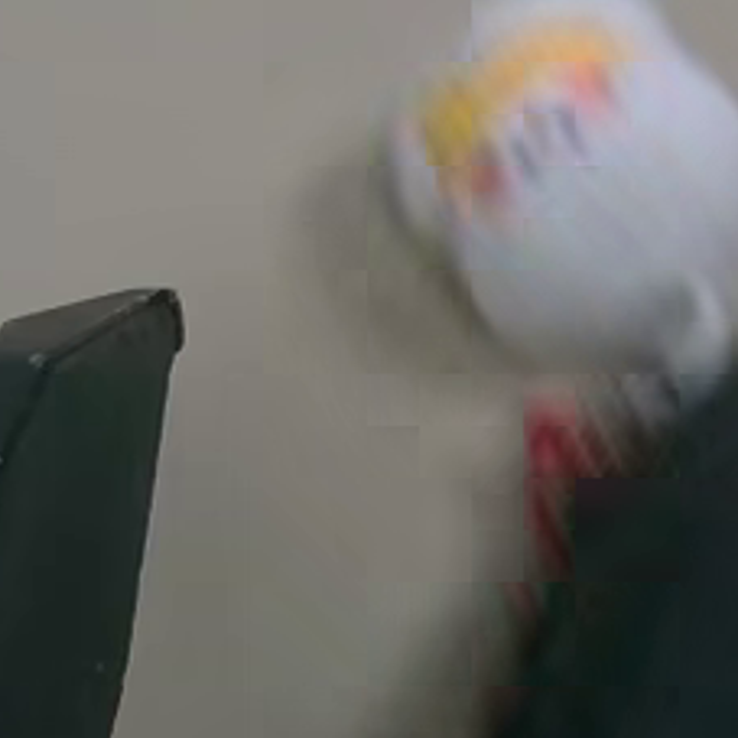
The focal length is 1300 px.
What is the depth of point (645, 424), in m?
0.204
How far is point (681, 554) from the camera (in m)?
0.178
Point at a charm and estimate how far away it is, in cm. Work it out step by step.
Pixel: (577, 157)
Endpoints: (465, 36), (697, 317)
Size in pixels = √((697 − 465)² + (317 − 36)²) = 364 px
Physical size ≈ 6.4 cm
Distance = focal length × physical size / size in pixels = 1300 × 6.4 / 364 = 22.9 cm
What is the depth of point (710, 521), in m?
0.182
